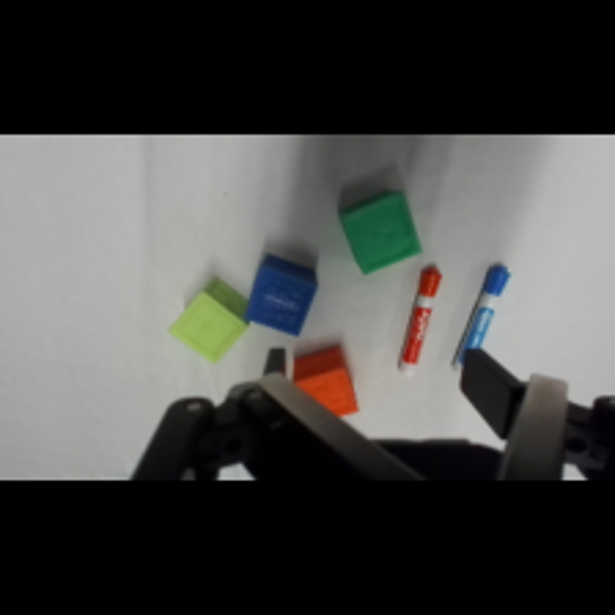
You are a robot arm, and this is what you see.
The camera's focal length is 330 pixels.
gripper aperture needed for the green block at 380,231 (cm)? Approximately 5 cm.
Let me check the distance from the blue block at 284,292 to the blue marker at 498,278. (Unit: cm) I'd say 23 cm.
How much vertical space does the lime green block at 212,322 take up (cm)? It stands 5 cm high.
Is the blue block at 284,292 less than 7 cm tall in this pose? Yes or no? yes
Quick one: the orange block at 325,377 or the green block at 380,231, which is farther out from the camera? That would be the orange block.
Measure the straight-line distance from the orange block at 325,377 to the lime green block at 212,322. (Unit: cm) Just about 13 cm.
